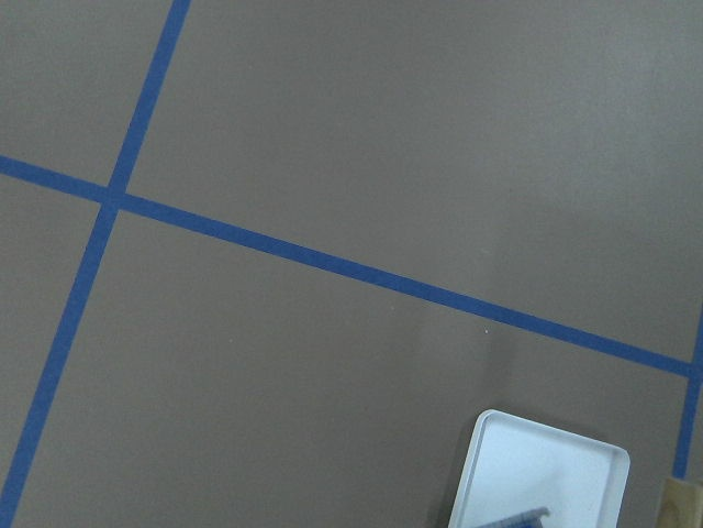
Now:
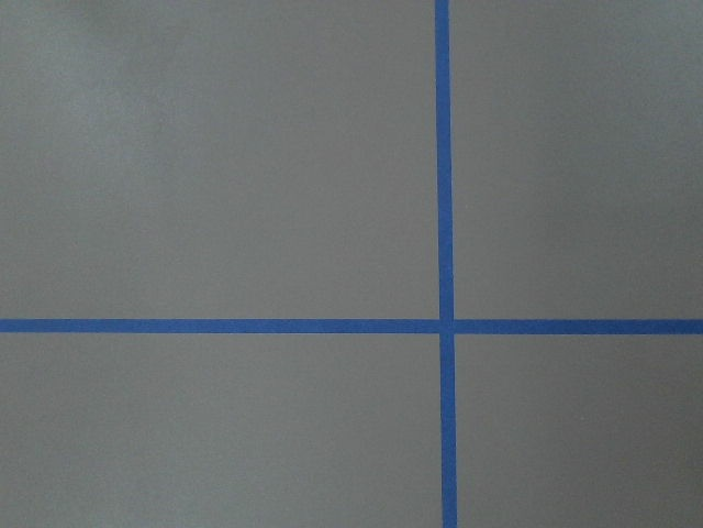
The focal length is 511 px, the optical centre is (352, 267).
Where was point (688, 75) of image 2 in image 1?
[446, 36]
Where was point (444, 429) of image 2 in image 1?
[67, 311]
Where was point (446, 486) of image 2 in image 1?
[46, 376]
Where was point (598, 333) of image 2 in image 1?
[275, 255]
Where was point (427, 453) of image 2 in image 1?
[37, 333]
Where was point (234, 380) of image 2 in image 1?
out of view
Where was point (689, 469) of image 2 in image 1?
[322, 421]
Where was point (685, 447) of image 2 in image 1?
[326, 397]
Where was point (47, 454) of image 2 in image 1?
out of view
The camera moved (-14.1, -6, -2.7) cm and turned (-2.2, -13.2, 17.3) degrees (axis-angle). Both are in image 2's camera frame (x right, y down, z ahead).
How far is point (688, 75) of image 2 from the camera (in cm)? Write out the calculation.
Same point in image 1: (446, 36)
Lens distortion: small
Corrected for the turn = (446, 36) rotated by (2.2, 13.2, -17.3) degrees = (492, -39)
Parallax in x = 492 - 688 = -196 px
Pixels from centre = 492 - 352 = 140 px
Depth = (focal length * move right - pixels from centre * move ahead) / parallax = (511 * (-14.1) - 140 * (-2.7)) / (-196) = (-7205.1 - (-378)) / (-196) = -6827.1 / (-196) = 34.8 cm
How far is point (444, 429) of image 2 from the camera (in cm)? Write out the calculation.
Same point in image 1: (67, 311)
Lens distortion: small
Corrected for the turn = (67, 311) rotated by (2.2, 13.2, -17.3) degrees = (225, 347)
Parallax in x = 225 - 444 = -219 px
Pixels from centre = 225 - 352 = -127 px
Depth = (focal length * move right - pixels from centre * move ahead) / parallax = (511 * (-14.1) - (-127) * (-2.7)) / (-219) = (-7205.1 - 342.9) / (-219) = -7548 / (-219) = 34.5 cm
